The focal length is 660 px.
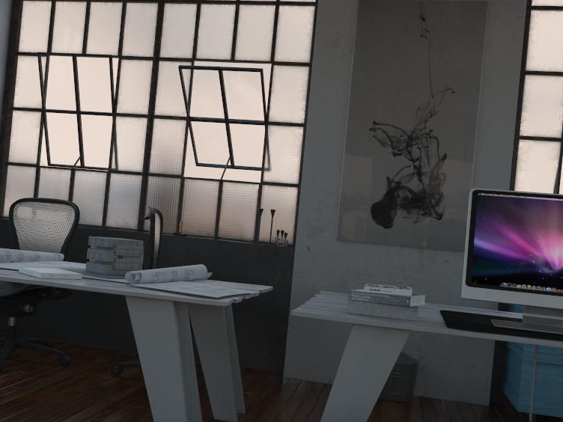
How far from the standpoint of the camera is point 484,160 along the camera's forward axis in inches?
174

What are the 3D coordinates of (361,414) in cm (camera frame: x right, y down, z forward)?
(30, 77, 250)

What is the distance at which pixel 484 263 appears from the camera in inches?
111

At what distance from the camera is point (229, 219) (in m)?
5.00

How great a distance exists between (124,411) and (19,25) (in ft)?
11.5

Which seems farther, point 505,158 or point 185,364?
point 505,158

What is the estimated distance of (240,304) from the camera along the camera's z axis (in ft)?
15.7

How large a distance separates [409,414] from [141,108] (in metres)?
3.00

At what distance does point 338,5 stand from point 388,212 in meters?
1.46

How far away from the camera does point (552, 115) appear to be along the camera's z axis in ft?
15.3

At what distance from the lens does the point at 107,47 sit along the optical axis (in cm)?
523

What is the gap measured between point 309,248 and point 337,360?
780 mm

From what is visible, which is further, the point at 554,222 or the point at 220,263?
the point at 220,263

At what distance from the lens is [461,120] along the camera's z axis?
443cm

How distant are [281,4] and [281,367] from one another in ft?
8.77

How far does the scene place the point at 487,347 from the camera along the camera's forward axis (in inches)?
171

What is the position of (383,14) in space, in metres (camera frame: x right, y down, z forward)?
(0.68, -1.32, 4.55)

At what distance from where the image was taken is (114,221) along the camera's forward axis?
515cm

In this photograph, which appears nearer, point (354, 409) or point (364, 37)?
point (354, 409)

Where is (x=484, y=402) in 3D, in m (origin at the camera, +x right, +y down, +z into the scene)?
(1.31, 1.24, 4.34)

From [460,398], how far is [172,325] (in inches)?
97.5

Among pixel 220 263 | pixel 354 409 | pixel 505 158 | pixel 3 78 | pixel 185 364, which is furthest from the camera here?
pixel 3 78

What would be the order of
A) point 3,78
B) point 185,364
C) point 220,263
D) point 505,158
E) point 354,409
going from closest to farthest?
point 354,409 → point 185,364 → point 505,158 → point 220,263 → point 3,78
